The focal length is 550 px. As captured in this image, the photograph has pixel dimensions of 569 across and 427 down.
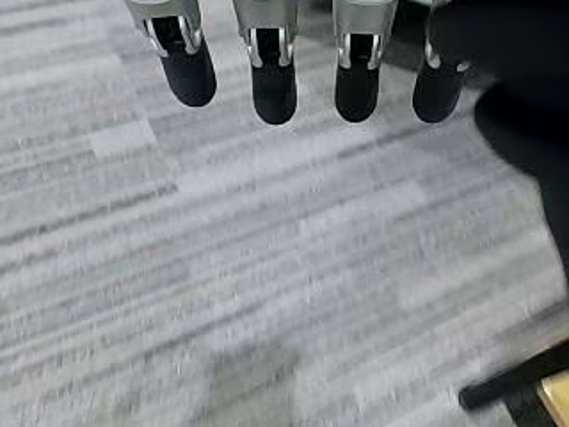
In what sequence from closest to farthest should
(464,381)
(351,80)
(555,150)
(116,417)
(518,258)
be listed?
(555,150), (351,80), (116,417), (464,381), (518,258)

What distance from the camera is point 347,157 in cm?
68.0

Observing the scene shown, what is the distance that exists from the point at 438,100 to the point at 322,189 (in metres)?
0.472

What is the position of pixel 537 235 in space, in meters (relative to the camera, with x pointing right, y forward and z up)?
(0.308, 0.664, -0.027)

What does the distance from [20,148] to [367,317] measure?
0.413 meters

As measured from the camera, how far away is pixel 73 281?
556 millimetres

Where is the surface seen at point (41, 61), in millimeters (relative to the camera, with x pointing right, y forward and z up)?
(-284, 674, 179)

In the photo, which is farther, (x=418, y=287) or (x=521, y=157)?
(x=418, y=287)

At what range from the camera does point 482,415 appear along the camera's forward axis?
1.797 ft

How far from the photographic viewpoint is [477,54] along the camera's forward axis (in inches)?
2.63

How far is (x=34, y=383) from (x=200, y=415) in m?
0.150

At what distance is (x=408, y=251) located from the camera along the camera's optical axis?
626mm

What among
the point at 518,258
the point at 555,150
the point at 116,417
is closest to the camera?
the point at 555,150

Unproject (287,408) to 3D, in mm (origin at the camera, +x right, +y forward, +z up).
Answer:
(3, 526, -185)

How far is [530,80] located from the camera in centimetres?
6.3

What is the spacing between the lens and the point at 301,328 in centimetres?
56.6

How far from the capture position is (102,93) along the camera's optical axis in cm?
66.4

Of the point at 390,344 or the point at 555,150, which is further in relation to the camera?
the point at 390,344

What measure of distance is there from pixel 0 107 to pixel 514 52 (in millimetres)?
674

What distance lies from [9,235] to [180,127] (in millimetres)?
216

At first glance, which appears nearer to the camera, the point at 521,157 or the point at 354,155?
the point at 521,157

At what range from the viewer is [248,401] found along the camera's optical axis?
525 mm

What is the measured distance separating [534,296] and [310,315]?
0.860ft
